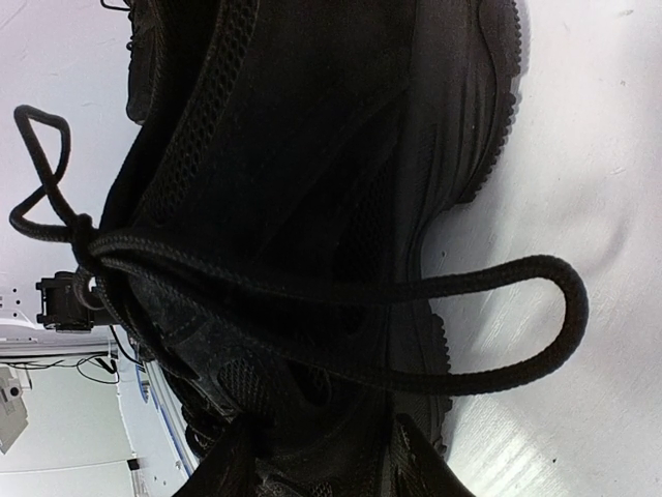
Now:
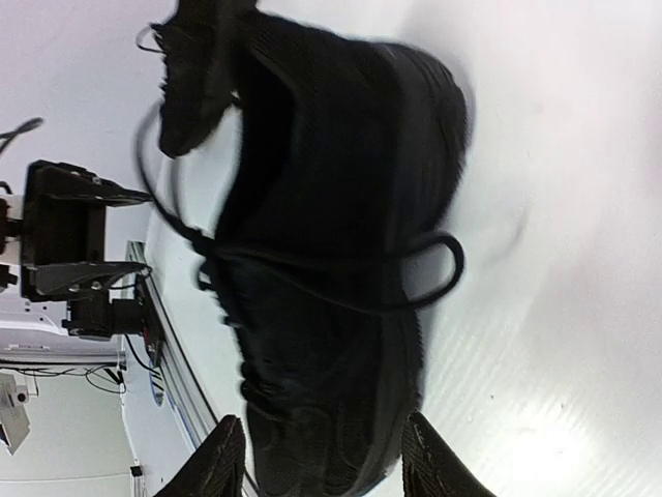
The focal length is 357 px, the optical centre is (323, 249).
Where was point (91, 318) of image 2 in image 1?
[68, 311]
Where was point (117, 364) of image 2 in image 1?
[108, 354]
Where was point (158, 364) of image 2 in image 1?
[141, 359]
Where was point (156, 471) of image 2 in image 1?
[150, 466]
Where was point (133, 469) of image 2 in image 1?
[130, 462]
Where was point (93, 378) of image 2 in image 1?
[85, 369]
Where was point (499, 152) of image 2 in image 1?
[572, 80]
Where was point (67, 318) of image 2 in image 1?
[43, 312]
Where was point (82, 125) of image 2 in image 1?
[53, 100]
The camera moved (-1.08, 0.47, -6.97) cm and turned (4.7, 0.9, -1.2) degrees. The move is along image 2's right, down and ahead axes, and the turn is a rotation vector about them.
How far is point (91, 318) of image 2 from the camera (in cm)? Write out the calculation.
In image 1: (68, 311)
Lens distortion: too large to triangulate
Estimated depth ≈ 47.3 cm
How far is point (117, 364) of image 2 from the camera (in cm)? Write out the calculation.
In image 1: (108, 354)
Lens distortion: too large to triangulate
Estimated depth ≈ 74.5 cm
